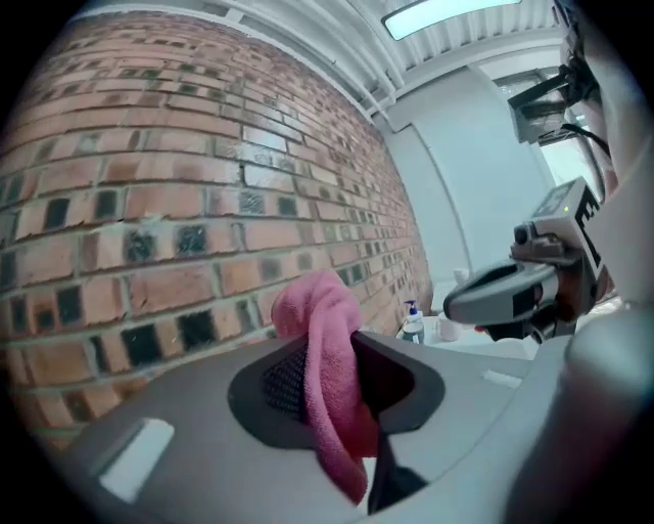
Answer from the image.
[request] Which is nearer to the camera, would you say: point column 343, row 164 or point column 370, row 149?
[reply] point column 343, row 164
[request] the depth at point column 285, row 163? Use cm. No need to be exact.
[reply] 33
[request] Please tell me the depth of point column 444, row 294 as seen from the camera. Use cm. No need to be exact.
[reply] 92
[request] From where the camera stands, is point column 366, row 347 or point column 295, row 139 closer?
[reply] point column 366, row 347
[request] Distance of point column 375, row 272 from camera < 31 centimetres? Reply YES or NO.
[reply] NO
